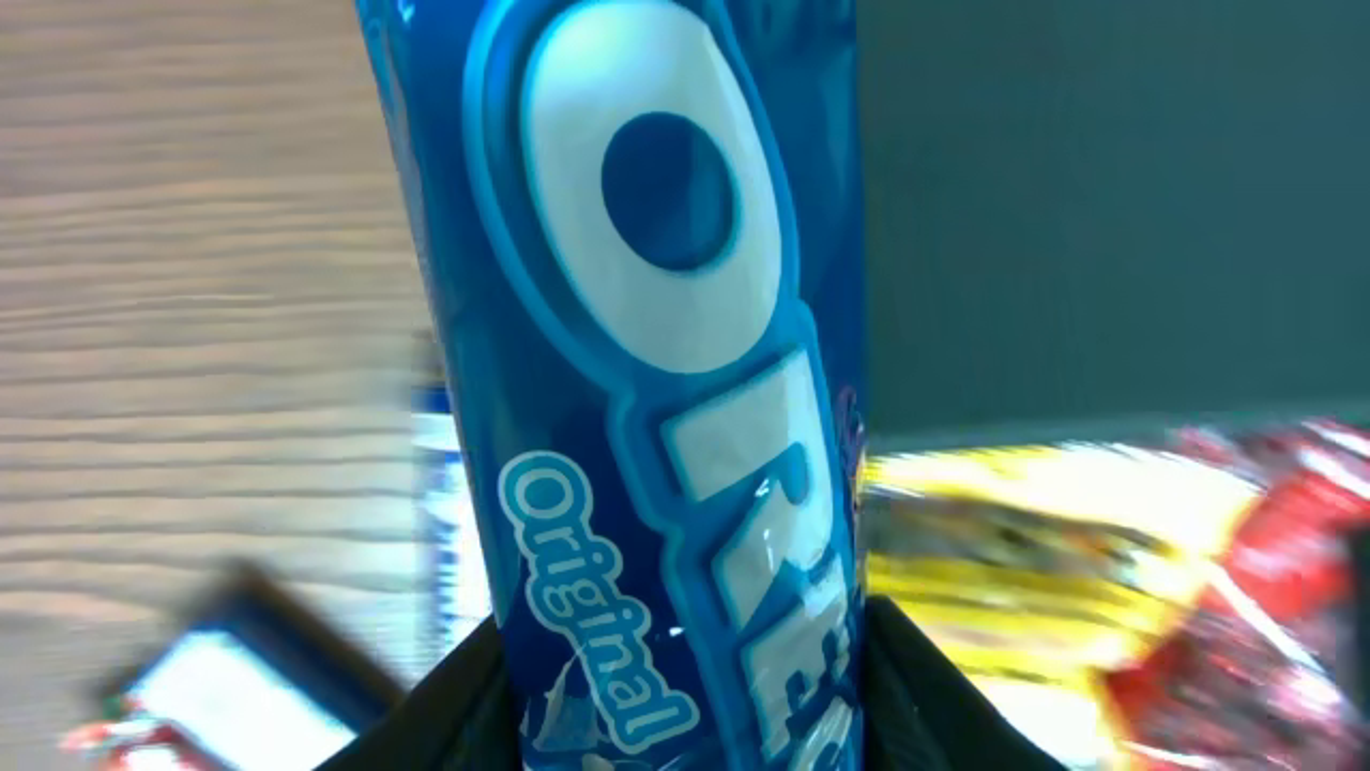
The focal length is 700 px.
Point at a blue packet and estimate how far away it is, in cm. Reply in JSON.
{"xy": [626, 129], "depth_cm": 5.4}
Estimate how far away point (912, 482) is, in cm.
19.7
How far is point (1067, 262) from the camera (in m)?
0.15
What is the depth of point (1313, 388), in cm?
14.0
